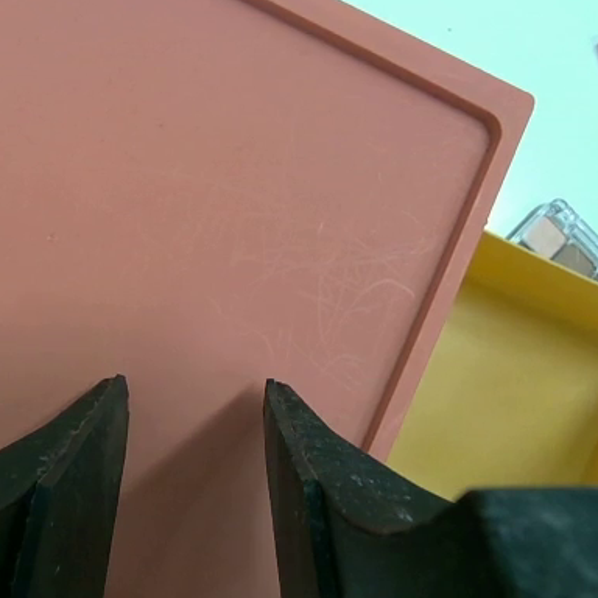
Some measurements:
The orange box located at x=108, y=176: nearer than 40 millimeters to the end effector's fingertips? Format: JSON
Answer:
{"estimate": false}
